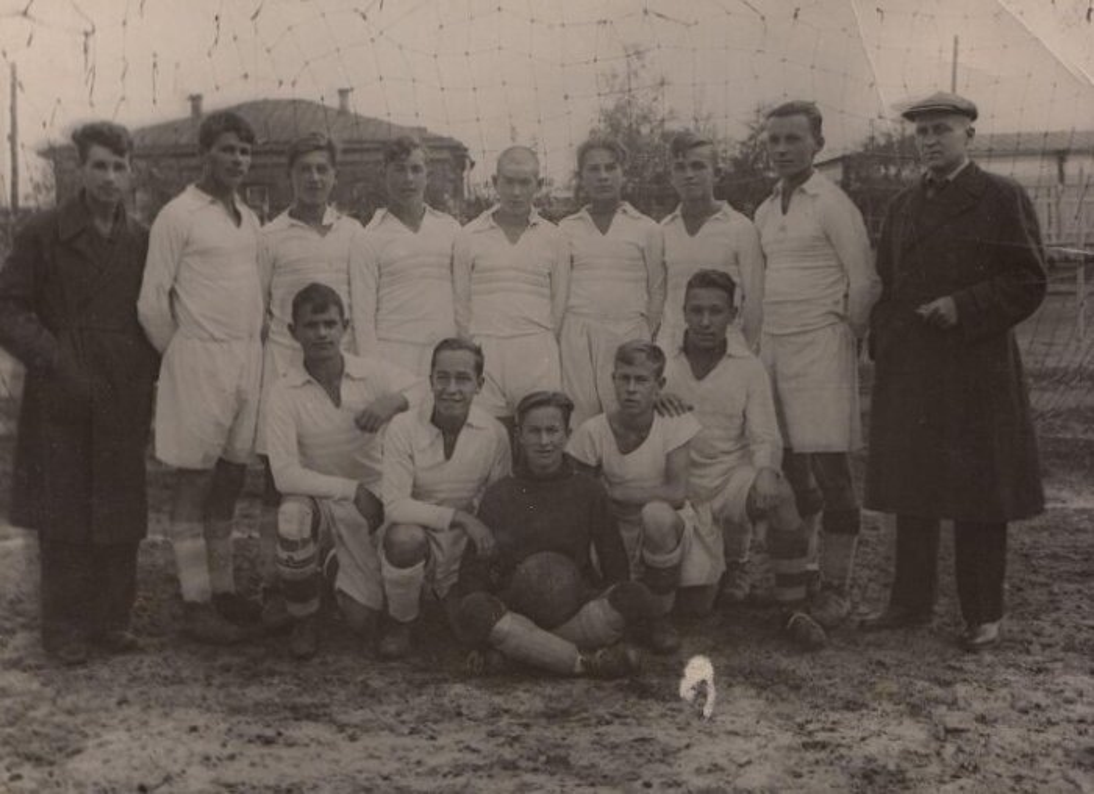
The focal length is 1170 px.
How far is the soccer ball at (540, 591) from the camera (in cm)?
350.8
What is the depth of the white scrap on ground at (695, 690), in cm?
342.2
